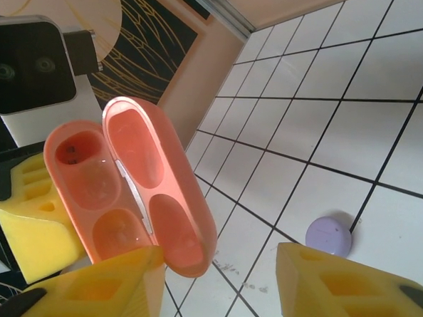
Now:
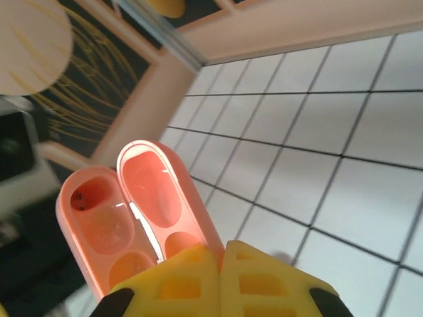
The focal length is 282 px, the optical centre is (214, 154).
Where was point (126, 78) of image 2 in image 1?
[174, 49]
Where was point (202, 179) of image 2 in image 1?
[250, 143]
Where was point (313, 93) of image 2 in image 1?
[379, 38]
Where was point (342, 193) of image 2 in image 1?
[418, 142]
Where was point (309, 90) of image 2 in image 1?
[374, 35]
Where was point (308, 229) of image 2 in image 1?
[373, 186]
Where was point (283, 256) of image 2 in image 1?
[342, 214]
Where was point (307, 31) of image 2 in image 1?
out of view
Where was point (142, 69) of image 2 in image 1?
[189, 40]
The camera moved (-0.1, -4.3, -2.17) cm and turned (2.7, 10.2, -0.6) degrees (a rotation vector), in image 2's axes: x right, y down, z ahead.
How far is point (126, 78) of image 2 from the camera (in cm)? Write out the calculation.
Match in image 1: (174, 49)
Lens distortion: small
Corrected for the turn = (174, 49) rotated by (-2.7, -10.2, 0.6) degrees = (123, 59)
Shift in y = 59 − 78 = -19 px
Pixels from centre = 59 − 154 = -95 px
Depth = (focal length × move down − pixels from centre × move ahead) / shift = (282 × (-4.3) − (-95) × (-2.17)) / (-19) = (-1212.6 − 206.15) / (-19) = -1418.75 / (-19) = 74.7 cm
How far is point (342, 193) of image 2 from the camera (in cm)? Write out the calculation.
Match in image 1: (418, 142)
Lens distortion: small
Corrected for the turn = (418, 142) rotated by (-2.7, -10.2, 0.6) degrees = (350, 158)
Shift in y = 158 − 193 = -35 px
Pixels from centre = 158 − 154 = 4 px
Depth = (focal length × move down − pixels from centre × move ahead) / shift = (282 × (-4.3) − 4 × (-2.17)) / (-35) = (-1212.6 − (-8.68)) / (-35) = -1203.92 / (-35) = 34.4 cm
